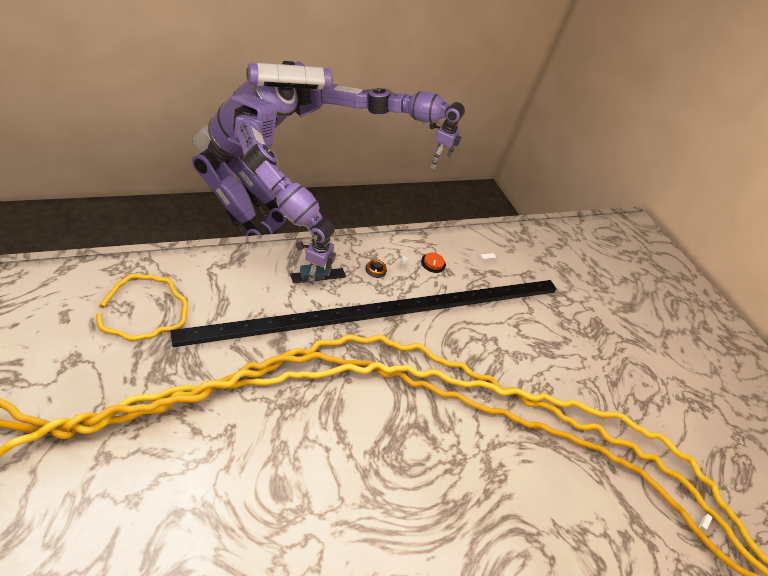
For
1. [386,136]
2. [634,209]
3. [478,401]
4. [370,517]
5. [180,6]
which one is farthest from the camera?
[386,136]

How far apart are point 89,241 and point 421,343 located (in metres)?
2.08

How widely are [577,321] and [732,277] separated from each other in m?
0.94

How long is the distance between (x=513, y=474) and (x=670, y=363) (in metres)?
0.98

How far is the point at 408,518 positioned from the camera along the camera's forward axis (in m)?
1.72

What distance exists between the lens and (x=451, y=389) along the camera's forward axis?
6.807 feet

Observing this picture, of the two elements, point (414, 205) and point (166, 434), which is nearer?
point (166, 434)

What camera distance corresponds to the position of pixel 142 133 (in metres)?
3.22

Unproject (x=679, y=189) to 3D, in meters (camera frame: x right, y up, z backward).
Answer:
(1.538, 0.513, -3.001)

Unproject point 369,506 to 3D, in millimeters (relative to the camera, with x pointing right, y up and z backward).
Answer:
(-43, -651, -1719)

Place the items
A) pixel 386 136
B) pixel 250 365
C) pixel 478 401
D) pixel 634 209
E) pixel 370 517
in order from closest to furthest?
1. pixel 370 517
2. pixel 250 365
3. pixel 478 401
4. pixel 634 209
5. pixel 386 136

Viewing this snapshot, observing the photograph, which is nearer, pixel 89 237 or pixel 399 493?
pixel 399 493

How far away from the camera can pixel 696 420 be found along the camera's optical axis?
2236 mm

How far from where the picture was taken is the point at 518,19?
350.2 centimetres

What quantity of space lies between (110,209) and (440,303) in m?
2.18

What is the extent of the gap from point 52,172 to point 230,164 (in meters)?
1.14

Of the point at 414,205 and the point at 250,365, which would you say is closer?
the point at 250,365

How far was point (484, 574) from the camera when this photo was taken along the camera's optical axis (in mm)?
1660

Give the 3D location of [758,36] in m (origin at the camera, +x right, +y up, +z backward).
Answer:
(1.656, 1.112, -2.550)

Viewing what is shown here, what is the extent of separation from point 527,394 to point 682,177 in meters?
1.67

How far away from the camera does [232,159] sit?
9.315 ft

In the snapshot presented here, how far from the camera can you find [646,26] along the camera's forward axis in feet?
10.09

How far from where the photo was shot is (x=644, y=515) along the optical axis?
6.252 feet
